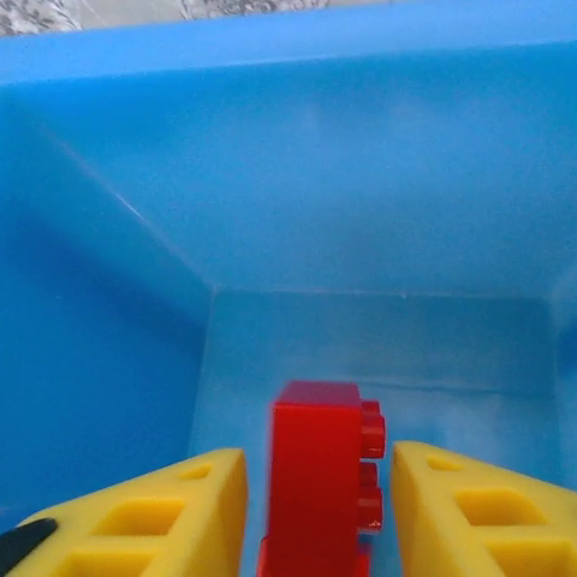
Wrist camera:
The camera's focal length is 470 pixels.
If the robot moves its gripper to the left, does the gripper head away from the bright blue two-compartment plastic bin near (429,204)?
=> Yes
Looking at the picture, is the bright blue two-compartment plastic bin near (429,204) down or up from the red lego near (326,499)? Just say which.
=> Up
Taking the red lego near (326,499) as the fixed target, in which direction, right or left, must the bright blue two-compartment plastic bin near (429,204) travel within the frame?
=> Left
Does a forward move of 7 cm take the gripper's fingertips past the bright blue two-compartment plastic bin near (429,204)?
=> Yes
